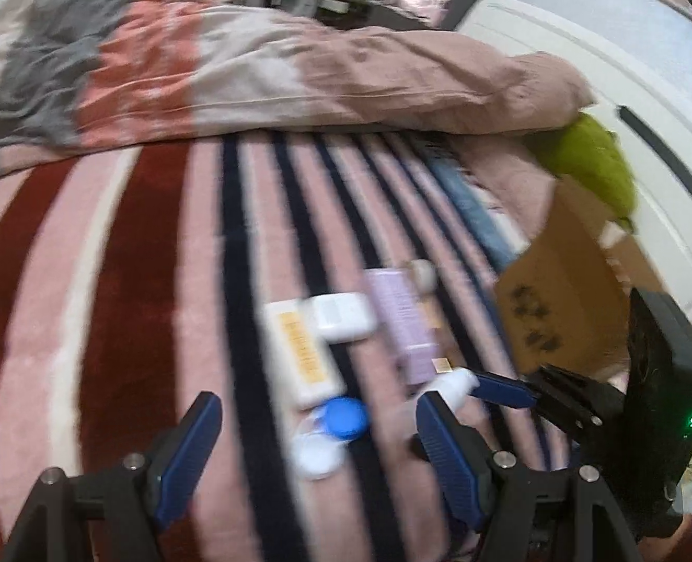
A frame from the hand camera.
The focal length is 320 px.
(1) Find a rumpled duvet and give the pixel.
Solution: (243, 67)
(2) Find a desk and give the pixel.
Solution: There isn't a desk in this view.
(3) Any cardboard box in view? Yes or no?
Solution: Yes.
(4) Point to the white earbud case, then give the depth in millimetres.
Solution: (342, 318), 247 mm
